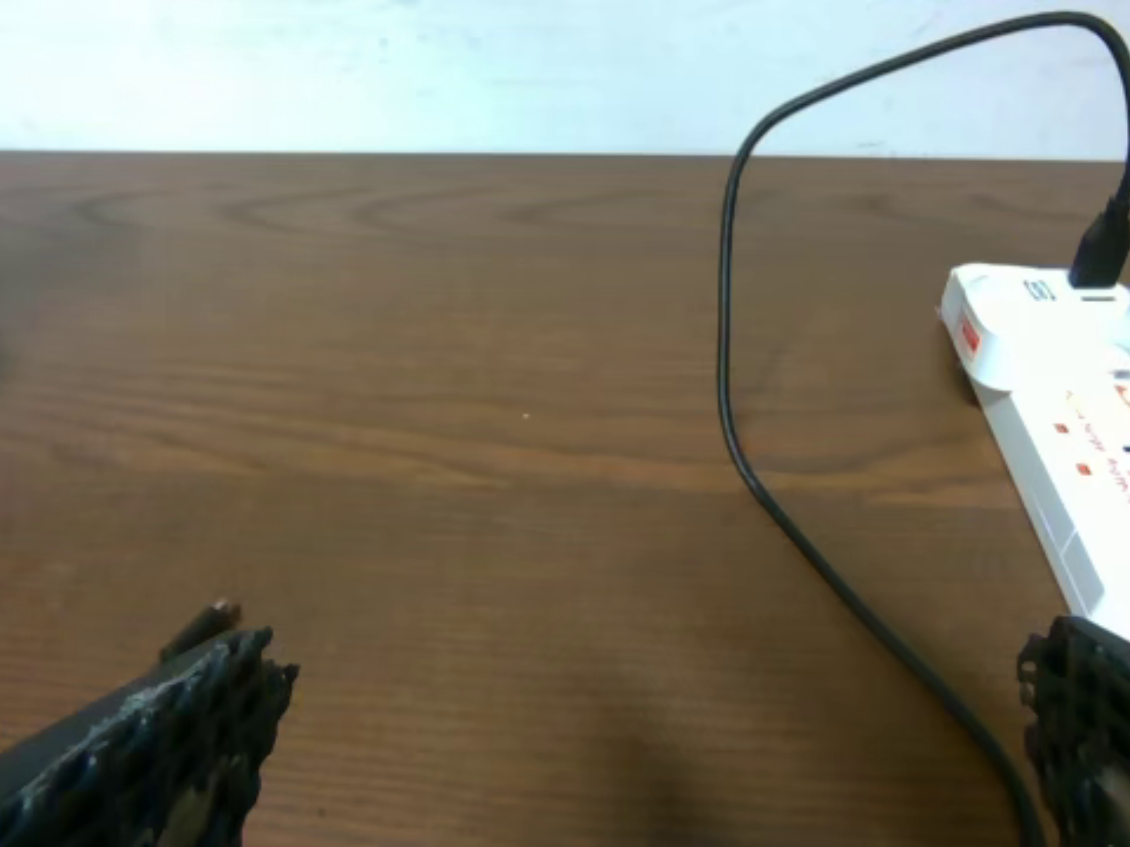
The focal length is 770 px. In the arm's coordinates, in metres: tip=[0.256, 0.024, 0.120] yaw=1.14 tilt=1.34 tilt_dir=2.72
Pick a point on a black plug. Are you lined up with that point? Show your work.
Black plug: at (1102, 243)
Spot straight below the gripper: below the image
Error right in the image ≈ 0.175 m
Error up in the image ≈ 0.217 m
Image right, in the arm's axes = (cos(yaw), sin(yaw)) = (cos(1.14), sin(1.14)) = (0.418, 0.909)
Image up, in the arm's axes = (-sin(yaw), cos(yaw)) = (-0.909, 0.418)
Move = error right × image right + error up × image up = 0.175 × (0.418, 0.909) + 0.217 × (-0.909, 0.418) = (-0.124, 0.250) m
New position = tip + move = (0.256, 0.024) + (-0.124, 0.250) = (0.132, 0.274) m
Distance to move = √((-0.124)² + 0.250²) = 0.279 m
Lined up (within 0.02 m)? 0.279 ≥ 0.02, so no
